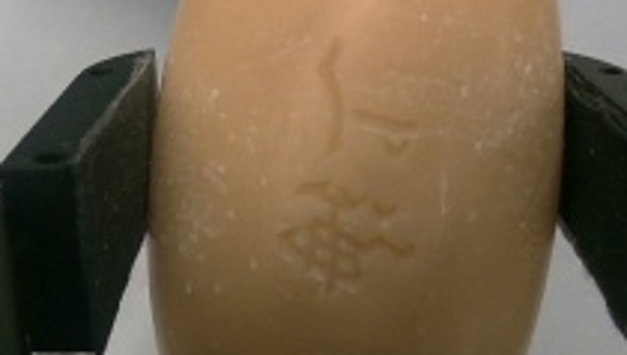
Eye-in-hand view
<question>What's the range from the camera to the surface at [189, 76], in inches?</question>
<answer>Approximately 3.5 in</answer>
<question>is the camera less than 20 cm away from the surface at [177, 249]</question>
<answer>Yes</answer>
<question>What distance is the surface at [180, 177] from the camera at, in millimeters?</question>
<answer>Approximately 89 mm</answer>
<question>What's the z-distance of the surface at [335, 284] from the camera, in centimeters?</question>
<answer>Approximately 8.2 cm</answer>
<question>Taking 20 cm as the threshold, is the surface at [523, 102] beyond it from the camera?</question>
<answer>No</answer>
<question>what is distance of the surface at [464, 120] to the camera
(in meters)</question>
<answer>Approximately 0.083 m</answer>
